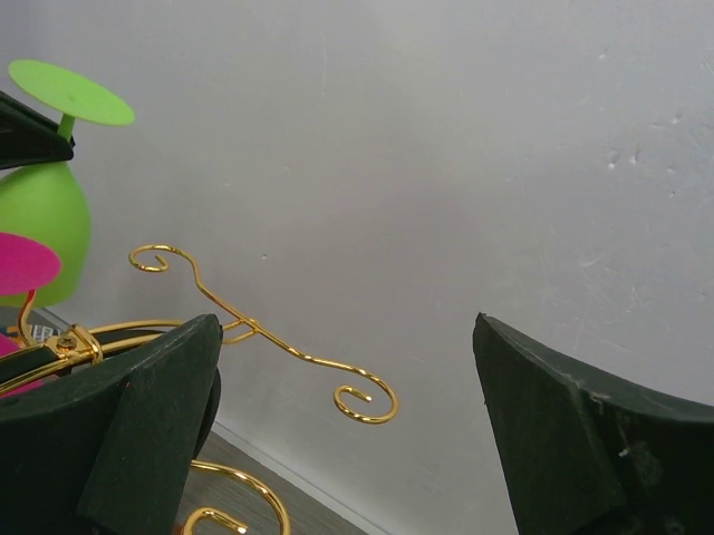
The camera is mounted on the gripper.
Pixel (x=238, y=498) appears at a camera distance of 0.474 metres.
Judging by eye, pixel (x=19, y=138) is 0.293 metres from the camera.
Of the two, pixel (x=128, y=36) and pixel (x=70, y=456), the farther is pixel (x=128, y=36).
The distance between the camera and pixel (x=661, y=253) comes out to 0.347 metres.
The distance between the camera and pixel (x=225, y=385) comes out to 0.552 metres.
The Euclidean distance from pixel (x=70, y=456) to pixel (x=238, y=498) measures 0.464 metres.
